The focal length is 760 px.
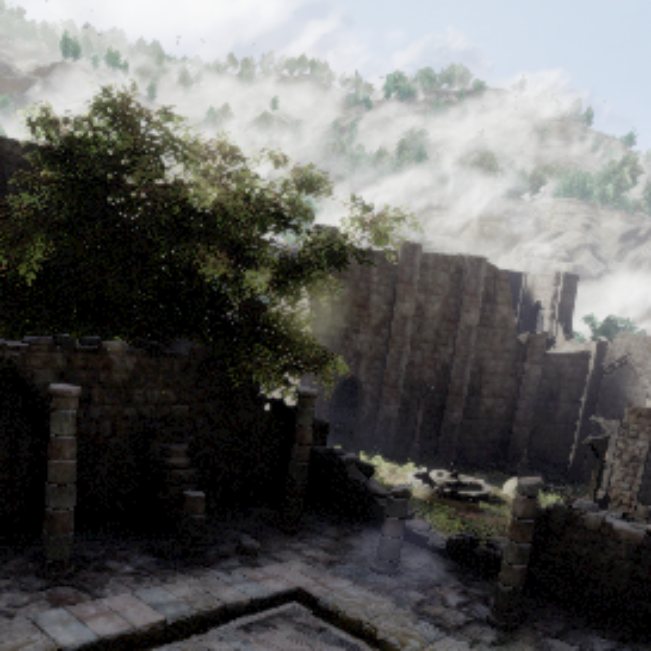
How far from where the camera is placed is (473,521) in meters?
30.8

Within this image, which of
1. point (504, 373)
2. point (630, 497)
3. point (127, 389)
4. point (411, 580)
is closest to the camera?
point (411, 580)

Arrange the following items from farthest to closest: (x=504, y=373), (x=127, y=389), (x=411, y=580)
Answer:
(x=504, y=373), (x=127, y=389), (x=411, y=580)

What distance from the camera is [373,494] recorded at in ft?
72.5

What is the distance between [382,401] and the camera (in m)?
44.1

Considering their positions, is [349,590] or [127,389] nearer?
[349,590]

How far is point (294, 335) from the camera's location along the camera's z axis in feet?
90.9

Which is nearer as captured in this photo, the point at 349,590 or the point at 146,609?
the point at 146,609

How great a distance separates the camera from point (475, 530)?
29.4 metres

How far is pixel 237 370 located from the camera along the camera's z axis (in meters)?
21.5

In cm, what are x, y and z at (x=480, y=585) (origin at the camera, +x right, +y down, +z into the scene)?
(388, 654, 1823)

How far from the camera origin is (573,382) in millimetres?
48494

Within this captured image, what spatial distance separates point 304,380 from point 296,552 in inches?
929

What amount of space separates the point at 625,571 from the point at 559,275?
38.4 m

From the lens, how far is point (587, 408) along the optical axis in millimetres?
48587

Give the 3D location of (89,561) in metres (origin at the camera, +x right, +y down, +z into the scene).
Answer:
(-5.22, 5.32, 16.60)

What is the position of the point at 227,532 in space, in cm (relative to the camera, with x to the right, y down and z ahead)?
(-259, 565, 2000)

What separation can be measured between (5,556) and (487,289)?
34.8 metres

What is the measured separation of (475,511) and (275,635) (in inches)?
773

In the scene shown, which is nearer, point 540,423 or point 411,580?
point 411,580

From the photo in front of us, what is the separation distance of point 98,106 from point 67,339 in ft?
24.4

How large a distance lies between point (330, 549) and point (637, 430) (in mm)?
18810

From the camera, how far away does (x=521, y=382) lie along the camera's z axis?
47033mm
